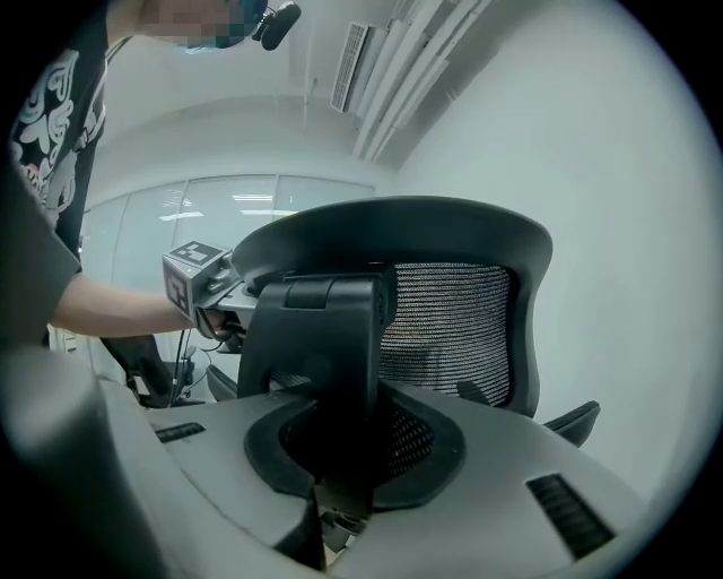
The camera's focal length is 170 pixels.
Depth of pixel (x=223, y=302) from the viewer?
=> roughly 0.143 m
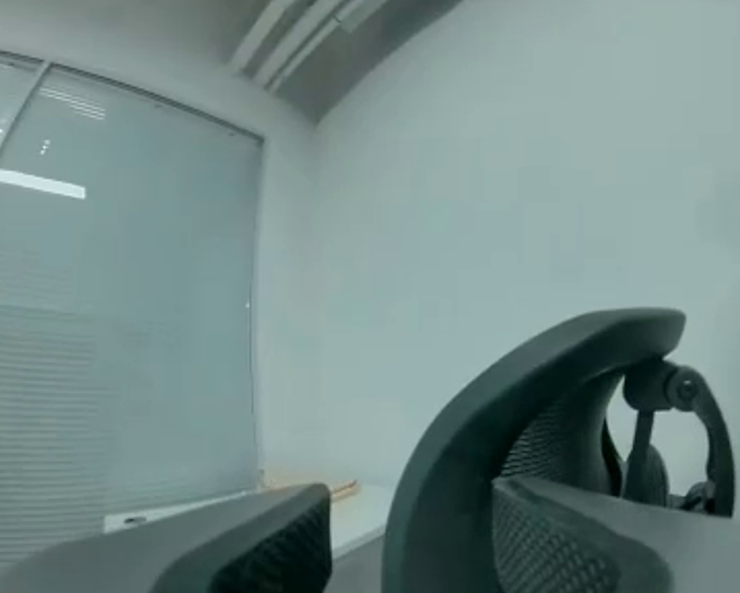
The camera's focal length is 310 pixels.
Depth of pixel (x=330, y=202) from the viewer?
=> roughly 1.467 m
